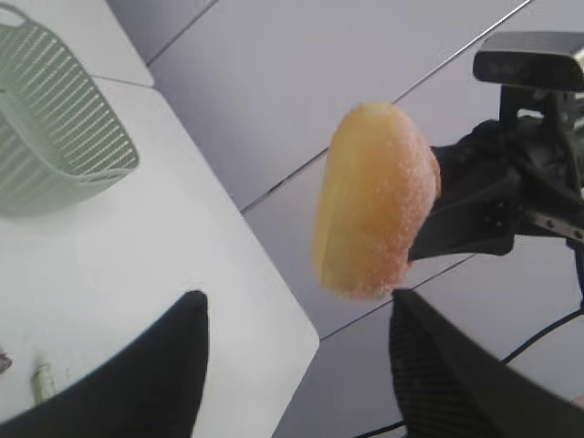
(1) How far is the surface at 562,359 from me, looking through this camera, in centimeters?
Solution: 84.8cm or so.
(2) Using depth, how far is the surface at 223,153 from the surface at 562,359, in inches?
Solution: About 30.3in, straight-line.
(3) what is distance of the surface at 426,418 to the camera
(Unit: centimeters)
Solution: It's 9.4cm away.
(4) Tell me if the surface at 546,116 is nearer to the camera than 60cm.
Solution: Yes
